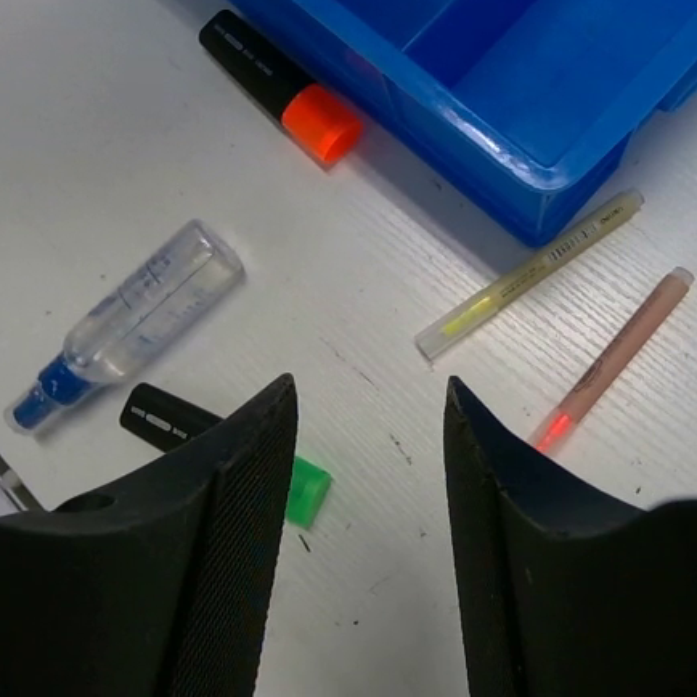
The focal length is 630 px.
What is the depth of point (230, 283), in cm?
30.7
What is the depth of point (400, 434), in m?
0.284
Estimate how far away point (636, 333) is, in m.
0.268
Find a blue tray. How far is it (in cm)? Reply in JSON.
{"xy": [514, 50], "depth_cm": 30.1}
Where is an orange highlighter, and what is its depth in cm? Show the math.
Location: (315, 118)
Opposite edges: (260, 105), (298, 67)
Size in pixels = √((298 − 260)² + (105 − 67)²) = 54 px
True size ≈ 2.6 cm
Depth = focal length × true size ÷ size in pixels = 630 × 2.6 ÷ 54 = 30.3 cm
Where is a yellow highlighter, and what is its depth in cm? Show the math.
Location: (614, 214)
Opposite edges: (421, 349), (638, 194)
Size in pixels = √((638 − 421)² + (349 − 194)²) = 267 px
True size ≈ 11.7 cm
Depth = focal length × true size ÷ size in pixels = 630 × 11.7 ÷ 267 = 27.6 cm
